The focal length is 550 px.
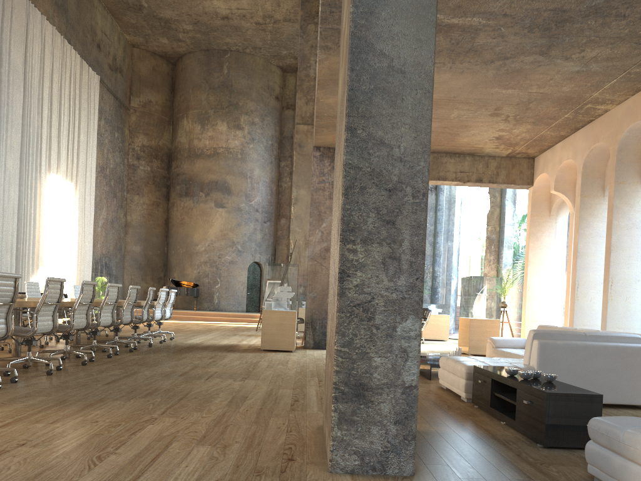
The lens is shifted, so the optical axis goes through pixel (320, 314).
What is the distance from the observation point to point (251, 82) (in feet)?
78.6

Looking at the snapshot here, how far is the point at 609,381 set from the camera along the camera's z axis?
206 inches

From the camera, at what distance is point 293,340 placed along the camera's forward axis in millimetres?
9603

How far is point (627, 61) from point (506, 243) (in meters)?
20.0

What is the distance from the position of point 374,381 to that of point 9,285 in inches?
150

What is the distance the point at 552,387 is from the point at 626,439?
1225 mm

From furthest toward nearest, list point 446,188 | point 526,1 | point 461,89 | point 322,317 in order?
point 446,188 > point 322,317 > point 461,89 > point 526,1

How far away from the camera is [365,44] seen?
2.81 m

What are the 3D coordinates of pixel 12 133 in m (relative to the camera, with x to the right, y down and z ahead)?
(-7.98, -4.70, 14.24)

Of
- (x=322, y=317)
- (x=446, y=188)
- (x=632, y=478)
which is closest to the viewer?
(x=632, y=478)

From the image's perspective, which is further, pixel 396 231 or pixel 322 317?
pixel 322 317

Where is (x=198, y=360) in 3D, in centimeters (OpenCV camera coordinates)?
(-171, 64, 773)

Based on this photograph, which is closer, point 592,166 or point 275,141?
point 592,166

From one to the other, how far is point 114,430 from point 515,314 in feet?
92.9

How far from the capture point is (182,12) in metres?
20.6

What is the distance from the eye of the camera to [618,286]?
25.5 feet

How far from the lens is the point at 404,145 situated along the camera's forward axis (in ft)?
9.26

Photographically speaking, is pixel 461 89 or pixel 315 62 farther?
pixel 315 62

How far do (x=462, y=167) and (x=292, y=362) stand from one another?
17.6ft

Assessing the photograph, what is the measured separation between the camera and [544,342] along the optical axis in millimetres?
5228

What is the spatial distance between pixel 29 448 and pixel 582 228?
8.36 metres

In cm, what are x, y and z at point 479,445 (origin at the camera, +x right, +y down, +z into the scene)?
(104, 85, 358)

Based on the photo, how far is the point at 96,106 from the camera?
19684 mm
